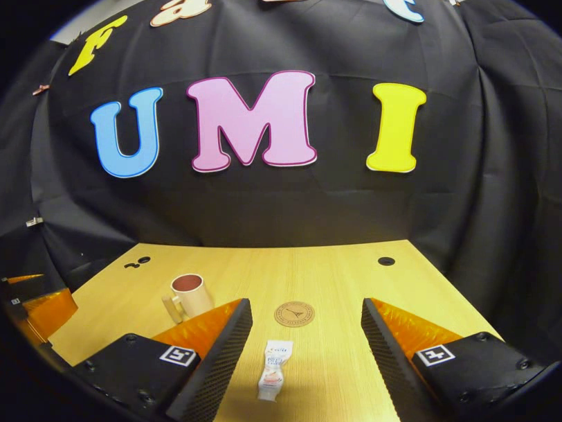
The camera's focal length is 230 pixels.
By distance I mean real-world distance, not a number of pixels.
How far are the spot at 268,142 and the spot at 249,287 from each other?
441 mm.
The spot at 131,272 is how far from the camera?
611 mm.
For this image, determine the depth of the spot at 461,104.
467 mm.
